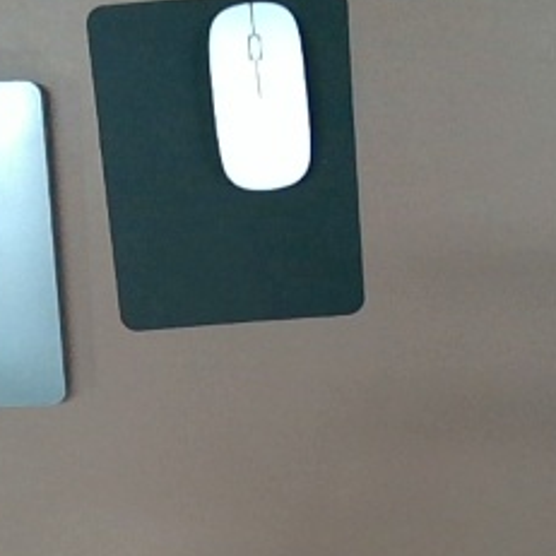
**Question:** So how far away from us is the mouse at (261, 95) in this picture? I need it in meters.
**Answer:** 0.582 meters

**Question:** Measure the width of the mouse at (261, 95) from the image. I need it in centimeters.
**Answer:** 6.0 centimeters

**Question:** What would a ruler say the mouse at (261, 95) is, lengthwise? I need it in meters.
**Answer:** 0.114 meters

